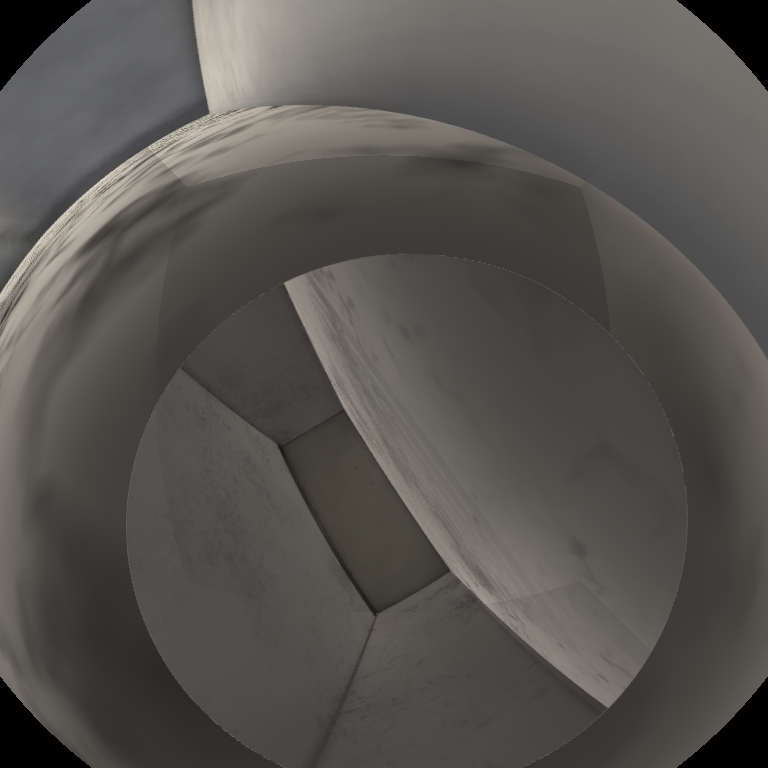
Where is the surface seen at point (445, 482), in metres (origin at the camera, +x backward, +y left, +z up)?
(-0.308, -0.069, -0.110)

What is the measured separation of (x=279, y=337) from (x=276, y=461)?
878mm

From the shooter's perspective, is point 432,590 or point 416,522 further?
point 416,522

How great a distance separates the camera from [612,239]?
0.019 meters

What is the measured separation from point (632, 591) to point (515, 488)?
0.294ft

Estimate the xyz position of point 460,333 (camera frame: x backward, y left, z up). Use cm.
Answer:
(-12.0, -3.3, 2.2)

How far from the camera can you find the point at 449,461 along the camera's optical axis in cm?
24.6

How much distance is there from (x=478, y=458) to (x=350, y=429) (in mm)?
1989

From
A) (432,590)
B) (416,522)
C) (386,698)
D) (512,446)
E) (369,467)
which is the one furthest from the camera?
(369,467)

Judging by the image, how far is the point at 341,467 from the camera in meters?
1.992

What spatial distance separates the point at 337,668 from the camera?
660mm

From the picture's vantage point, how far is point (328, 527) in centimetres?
179.7

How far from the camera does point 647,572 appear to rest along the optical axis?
6.1cm

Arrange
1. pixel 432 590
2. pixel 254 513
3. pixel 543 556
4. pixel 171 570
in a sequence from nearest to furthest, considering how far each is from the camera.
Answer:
pixel 543 556 → pixel 171 570 → pixel 254 513 → pixel 432 590

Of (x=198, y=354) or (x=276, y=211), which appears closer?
(x=276, y=211)

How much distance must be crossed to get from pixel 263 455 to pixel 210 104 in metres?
1.622

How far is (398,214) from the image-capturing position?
0.021m

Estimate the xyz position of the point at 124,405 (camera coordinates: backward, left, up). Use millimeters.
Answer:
(-14, 18, -1)

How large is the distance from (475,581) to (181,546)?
2.456ft

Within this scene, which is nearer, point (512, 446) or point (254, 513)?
point (512, 446)

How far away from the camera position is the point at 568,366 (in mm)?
72

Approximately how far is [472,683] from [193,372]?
4.820ft

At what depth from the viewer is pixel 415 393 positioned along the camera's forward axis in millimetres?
232
